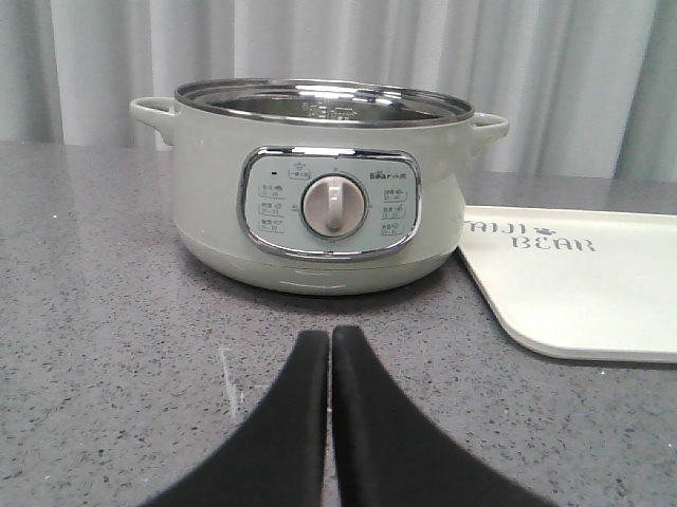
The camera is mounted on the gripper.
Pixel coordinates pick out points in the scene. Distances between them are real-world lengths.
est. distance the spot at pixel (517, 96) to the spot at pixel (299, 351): 0.73 m
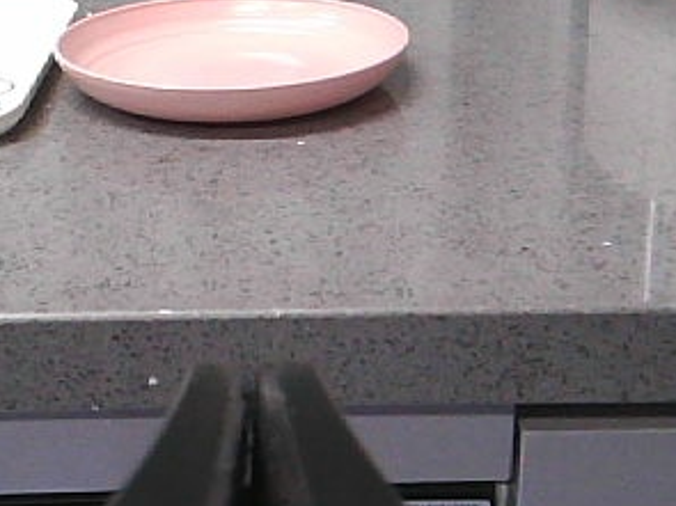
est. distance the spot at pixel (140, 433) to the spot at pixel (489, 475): 0.13 m
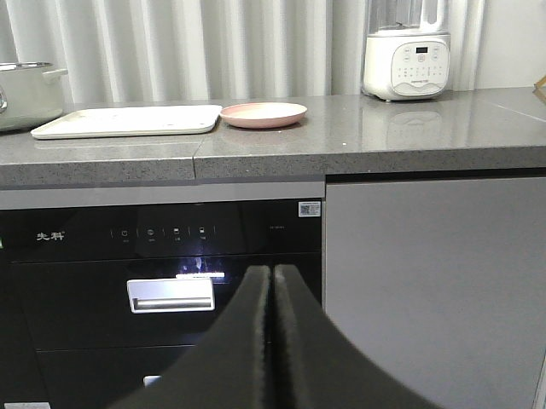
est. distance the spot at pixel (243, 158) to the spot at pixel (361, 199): 0.22 m
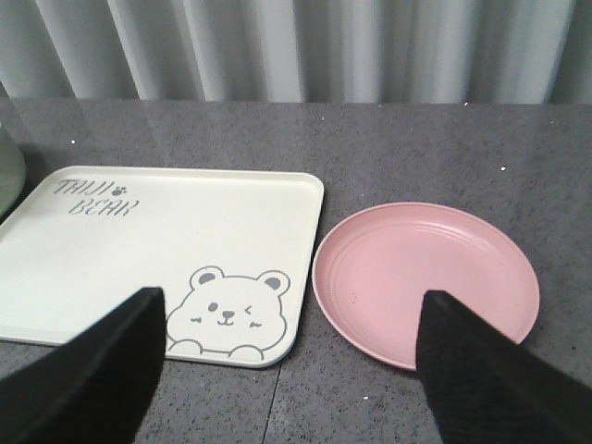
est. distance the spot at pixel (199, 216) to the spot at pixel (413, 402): 0.31 m
